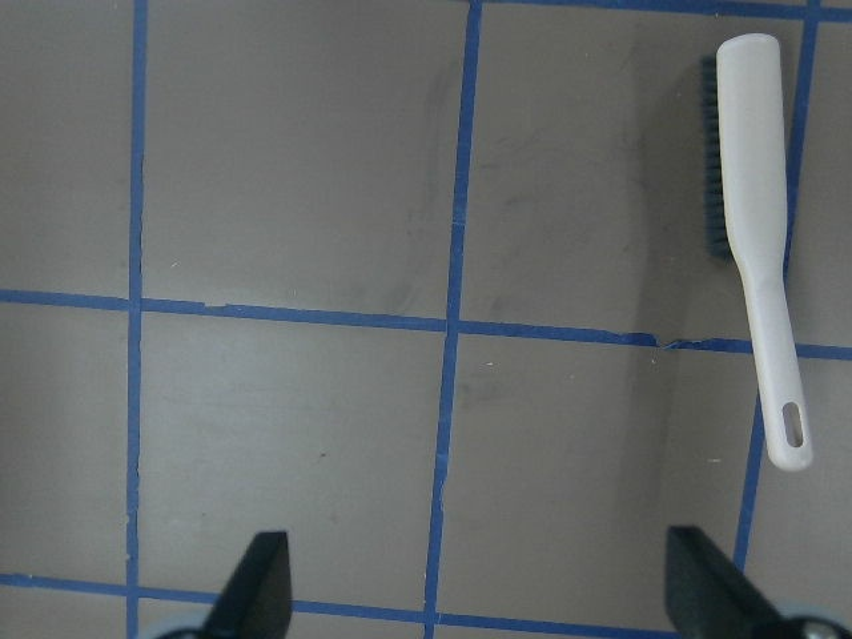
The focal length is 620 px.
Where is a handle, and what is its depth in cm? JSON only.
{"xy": [779, 380], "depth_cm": 38.5}
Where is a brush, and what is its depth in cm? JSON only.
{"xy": [740, 80], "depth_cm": 38.8}
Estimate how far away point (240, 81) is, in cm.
44.9
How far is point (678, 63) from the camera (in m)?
0.436
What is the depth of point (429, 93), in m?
0.446
